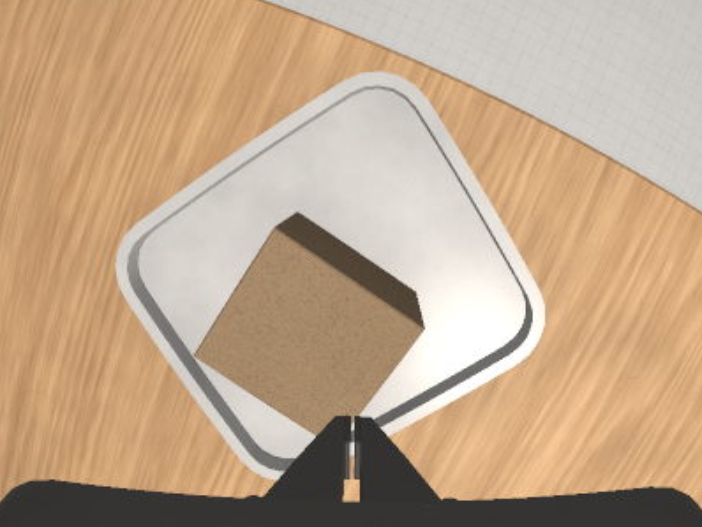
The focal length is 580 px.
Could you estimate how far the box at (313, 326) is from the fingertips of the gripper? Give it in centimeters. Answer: 7.5 cm
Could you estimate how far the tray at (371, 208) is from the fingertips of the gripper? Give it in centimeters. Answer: 14.7 cm
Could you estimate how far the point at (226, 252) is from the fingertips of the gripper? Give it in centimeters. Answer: 15.8 cm
